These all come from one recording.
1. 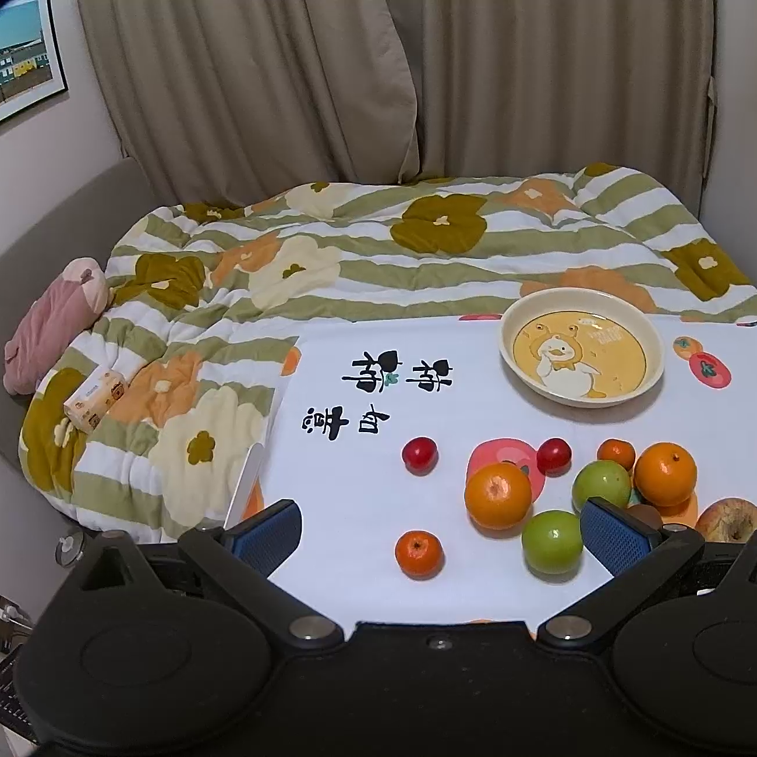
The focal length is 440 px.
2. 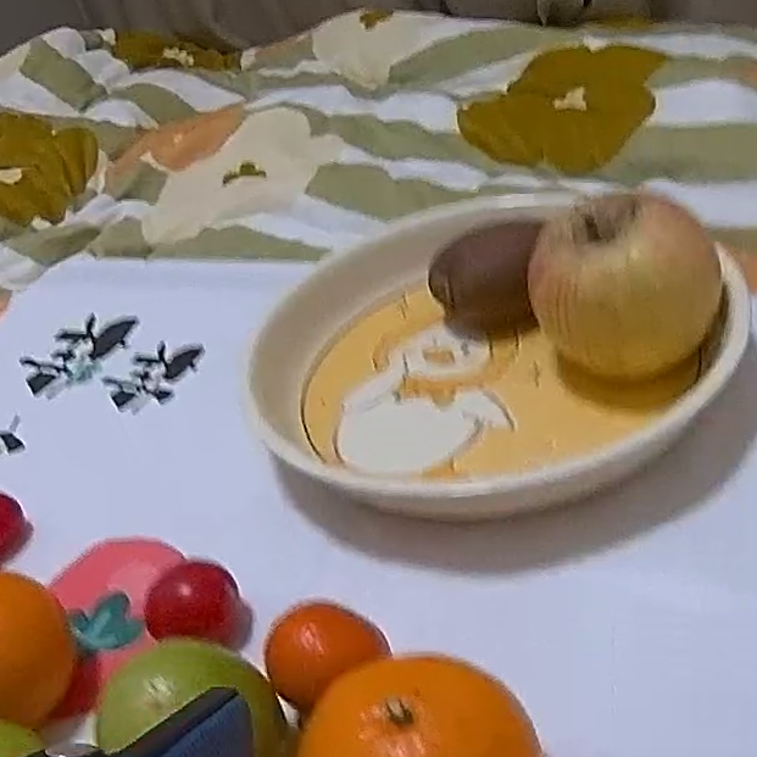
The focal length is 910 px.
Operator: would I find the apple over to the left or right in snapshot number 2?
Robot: right
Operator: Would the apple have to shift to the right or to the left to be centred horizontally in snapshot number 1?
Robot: left
